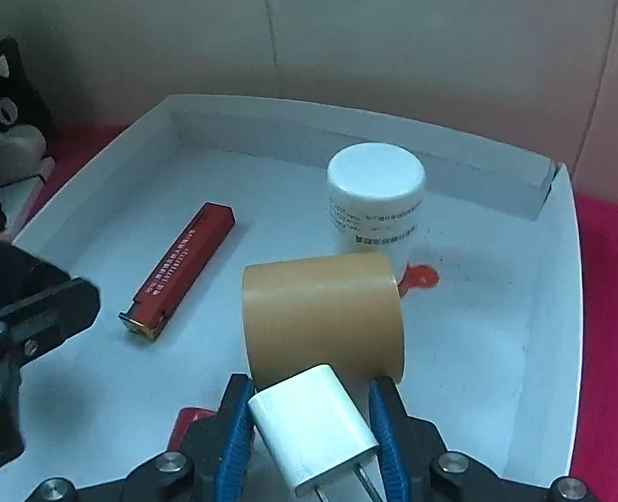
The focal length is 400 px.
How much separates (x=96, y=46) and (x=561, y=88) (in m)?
0.326

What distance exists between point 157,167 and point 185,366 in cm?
15.2

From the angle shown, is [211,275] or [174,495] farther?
[211,275]

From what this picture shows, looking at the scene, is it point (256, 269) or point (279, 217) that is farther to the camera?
point (279, 217)

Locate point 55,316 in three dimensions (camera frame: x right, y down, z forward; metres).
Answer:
(-0.081, 0.019, 0.109)

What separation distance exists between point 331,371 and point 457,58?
0.605 ft

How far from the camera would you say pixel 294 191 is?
0.231 meters

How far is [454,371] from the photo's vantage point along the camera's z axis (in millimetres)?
152

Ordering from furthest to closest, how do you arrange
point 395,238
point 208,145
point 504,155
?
point 208,145 → point 504,155 → point 395,238

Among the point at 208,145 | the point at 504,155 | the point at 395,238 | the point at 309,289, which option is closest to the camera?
the point at 309,289

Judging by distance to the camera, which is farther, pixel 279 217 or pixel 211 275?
pixel 279 217

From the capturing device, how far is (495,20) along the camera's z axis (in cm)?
17.2

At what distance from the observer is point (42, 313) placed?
0.107 metres

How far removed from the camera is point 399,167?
0.474ft

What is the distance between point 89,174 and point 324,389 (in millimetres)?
191

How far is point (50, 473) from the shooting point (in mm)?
130

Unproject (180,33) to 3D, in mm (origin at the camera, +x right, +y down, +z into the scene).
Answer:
(-87, -149, 237)

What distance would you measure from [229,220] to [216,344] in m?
0.069

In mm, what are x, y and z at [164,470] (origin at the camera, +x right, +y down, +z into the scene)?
(-29, 44, 69)

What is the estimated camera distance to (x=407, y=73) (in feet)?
0.707

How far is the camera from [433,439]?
0.267 feet

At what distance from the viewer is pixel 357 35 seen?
20.8 centimetres

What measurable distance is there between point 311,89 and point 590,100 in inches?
6.75
